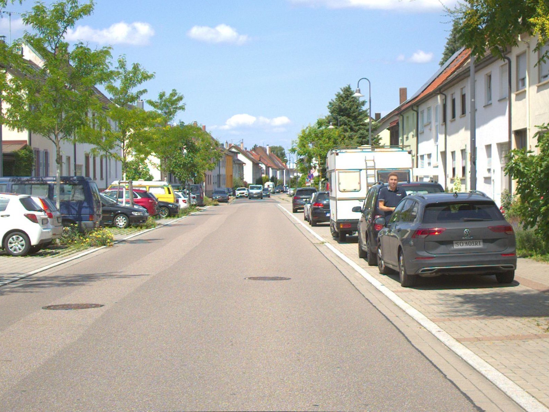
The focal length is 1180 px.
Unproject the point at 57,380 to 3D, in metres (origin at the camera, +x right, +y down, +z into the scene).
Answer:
(-1.76, 1.40, 9.48)

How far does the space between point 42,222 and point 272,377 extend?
18.9 metres

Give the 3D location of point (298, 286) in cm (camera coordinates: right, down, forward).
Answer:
(39, 135, 1983)

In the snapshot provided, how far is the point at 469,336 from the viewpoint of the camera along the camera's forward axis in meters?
12.7

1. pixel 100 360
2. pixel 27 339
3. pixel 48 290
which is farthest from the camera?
pixel 48 290

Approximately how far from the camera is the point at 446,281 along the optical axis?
17504 mm

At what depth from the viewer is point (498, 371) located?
1028 centimetres

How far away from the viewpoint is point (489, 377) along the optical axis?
994 cm

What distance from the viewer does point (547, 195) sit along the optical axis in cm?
2355

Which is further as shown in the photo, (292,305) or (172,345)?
(292,305)

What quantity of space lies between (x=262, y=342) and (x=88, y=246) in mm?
21518

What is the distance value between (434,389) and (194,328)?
4480mm

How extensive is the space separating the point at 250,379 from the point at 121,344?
2.45 m

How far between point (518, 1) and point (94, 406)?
7.01 metres

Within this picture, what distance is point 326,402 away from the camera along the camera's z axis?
28.3 feet

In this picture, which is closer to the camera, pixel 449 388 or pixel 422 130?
pixel 449 388

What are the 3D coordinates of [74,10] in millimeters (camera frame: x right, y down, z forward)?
(-5637, -5485, 33056)

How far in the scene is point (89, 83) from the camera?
33.7 meters

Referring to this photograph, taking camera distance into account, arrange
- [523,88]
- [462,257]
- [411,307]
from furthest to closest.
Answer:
[523,88]
[462,257]
[411,307]

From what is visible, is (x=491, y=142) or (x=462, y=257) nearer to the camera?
(x=462, y=257)

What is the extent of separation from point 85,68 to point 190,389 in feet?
81.4

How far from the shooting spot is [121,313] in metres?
15.0

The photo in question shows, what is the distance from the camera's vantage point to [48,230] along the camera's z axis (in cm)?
2785
